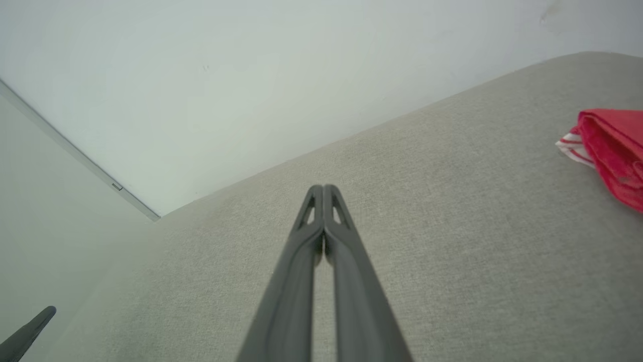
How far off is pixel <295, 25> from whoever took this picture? 54.9 cm.
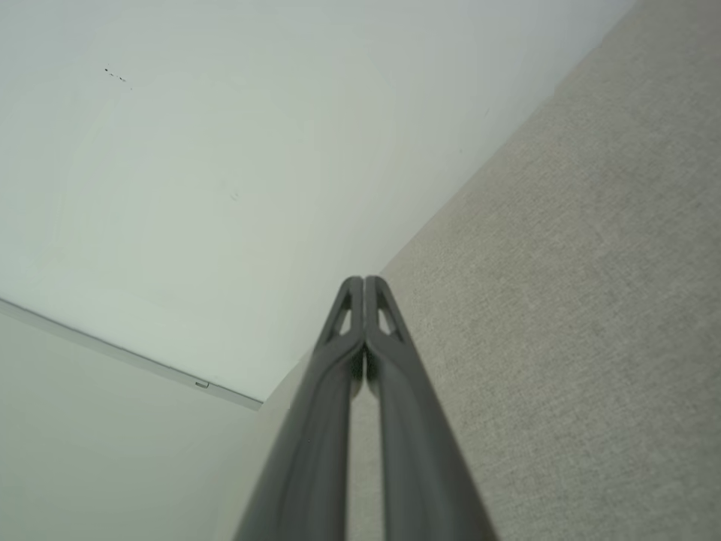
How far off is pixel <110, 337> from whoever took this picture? 99.5 cm.
